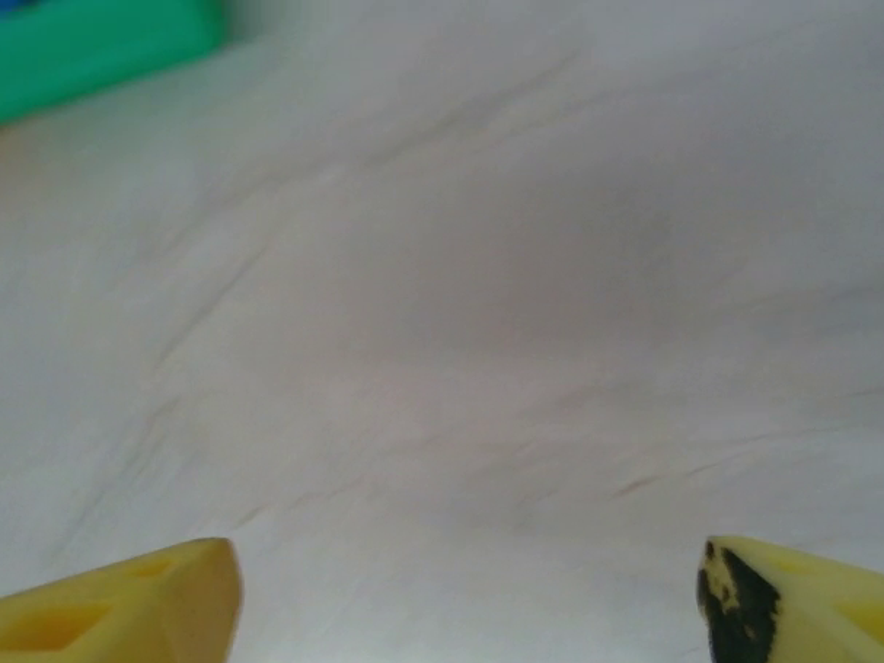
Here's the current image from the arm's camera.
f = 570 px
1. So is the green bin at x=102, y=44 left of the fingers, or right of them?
My answer: left.
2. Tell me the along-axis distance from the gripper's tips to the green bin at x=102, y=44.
The green bin at x=102, y=44: 160 millimetres.
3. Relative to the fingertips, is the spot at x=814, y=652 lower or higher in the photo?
The spot at x=814, y=652 is lower in the photo.
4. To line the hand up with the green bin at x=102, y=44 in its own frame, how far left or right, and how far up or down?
Move 129 millimetres left and 81 millimetres up.
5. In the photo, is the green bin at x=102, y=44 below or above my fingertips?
The green bin at x=102, y=44 appears above the fingertips in the photo.
